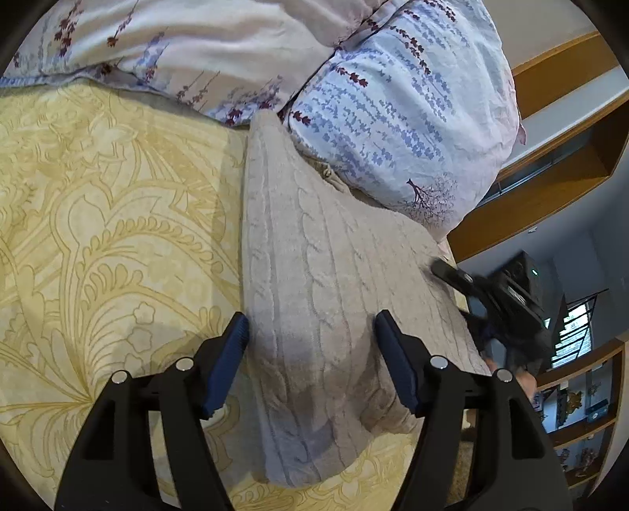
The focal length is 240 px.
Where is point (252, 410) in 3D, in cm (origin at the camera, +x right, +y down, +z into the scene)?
(-3.3, 8.4, 10.8)

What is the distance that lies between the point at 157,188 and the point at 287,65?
0.147m

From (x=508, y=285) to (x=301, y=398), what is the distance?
0.636 ft

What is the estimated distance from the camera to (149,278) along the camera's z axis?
0.100 m

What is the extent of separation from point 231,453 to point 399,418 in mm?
97

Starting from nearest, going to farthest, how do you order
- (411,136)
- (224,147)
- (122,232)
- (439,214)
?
1. (122,232)
2. (224,147)
3. (411,136)
4. (439,214)

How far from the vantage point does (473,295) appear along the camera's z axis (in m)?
0.189

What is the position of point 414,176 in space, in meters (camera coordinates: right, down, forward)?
(0.122, -0.097, 0.264)

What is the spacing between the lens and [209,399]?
0.063m

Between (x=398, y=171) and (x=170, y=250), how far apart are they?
0.797 feet

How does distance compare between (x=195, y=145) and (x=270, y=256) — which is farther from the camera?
(x=195, y=145)

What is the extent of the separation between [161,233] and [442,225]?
388 millimetres

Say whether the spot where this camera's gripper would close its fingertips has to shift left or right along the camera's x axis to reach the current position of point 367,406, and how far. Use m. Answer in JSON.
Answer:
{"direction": "right", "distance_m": 0.029}

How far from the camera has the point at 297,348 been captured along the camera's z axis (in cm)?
10.2

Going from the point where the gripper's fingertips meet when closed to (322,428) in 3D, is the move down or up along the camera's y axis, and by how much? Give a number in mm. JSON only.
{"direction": "down", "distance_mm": 49}

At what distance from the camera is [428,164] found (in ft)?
0.833

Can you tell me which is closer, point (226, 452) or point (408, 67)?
point (226, 452)

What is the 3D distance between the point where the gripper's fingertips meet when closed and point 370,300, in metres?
0.034

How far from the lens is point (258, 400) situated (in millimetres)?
101

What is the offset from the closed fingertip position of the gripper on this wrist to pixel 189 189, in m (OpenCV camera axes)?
(-0.079, -0.077, 0.005)

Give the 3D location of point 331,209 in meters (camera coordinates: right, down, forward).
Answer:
(0.012, -0.030, 0.152)

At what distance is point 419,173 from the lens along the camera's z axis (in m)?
0.262

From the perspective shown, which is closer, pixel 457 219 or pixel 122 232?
pixel 122 232

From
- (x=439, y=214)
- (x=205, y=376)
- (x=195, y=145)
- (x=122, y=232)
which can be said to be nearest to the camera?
(x=205, y=376)

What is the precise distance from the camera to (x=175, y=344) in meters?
0.097

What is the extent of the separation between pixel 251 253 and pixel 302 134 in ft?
0.466

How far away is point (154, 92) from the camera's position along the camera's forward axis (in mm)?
129
